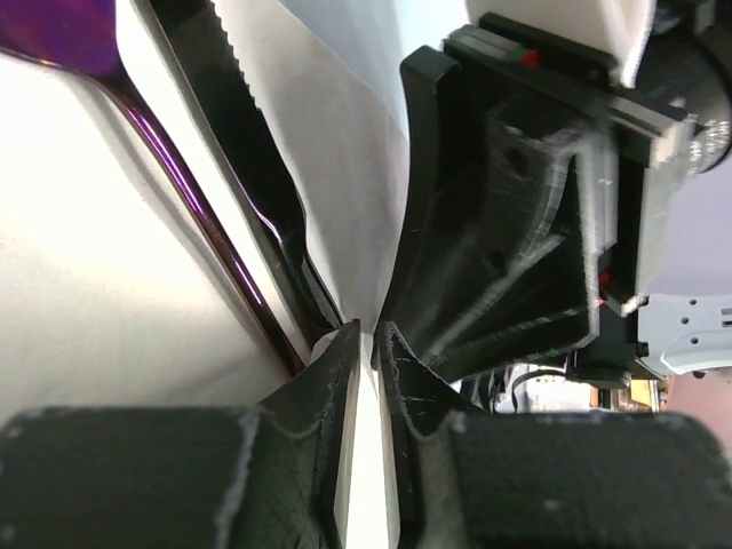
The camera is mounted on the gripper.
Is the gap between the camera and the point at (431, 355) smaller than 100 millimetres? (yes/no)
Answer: No
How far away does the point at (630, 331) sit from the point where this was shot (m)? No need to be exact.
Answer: 0.40 metres
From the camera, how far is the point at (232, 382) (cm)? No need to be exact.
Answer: 11 centimetres
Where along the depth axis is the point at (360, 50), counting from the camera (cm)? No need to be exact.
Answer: 16 centimetres
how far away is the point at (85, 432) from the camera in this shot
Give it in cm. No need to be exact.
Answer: 3 centimetres
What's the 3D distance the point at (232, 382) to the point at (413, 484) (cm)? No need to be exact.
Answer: 7 centimetres
